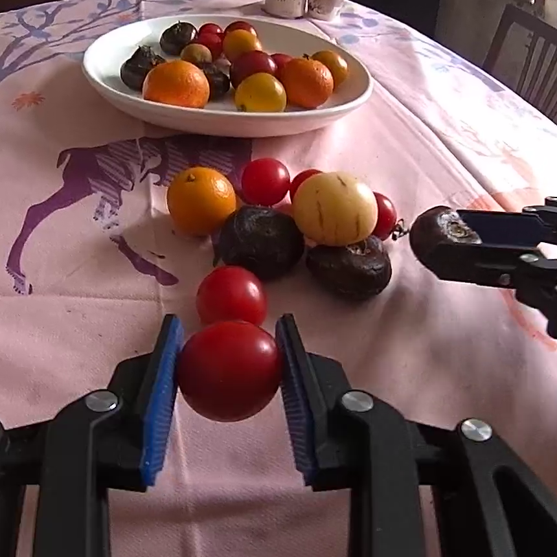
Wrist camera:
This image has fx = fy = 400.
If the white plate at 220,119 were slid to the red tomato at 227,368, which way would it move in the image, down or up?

down

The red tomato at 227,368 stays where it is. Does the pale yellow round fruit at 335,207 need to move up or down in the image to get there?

down

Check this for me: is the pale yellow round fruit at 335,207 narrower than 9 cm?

yes

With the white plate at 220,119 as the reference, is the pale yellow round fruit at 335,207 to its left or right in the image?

right

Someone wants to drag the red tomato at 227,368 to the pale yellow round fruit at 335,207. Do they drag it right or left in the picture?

right

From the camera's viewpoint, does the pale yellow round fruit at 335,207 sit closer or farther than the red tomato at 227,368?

farther

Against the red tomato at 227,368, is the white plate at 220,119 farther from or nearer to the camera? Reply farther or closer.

farther

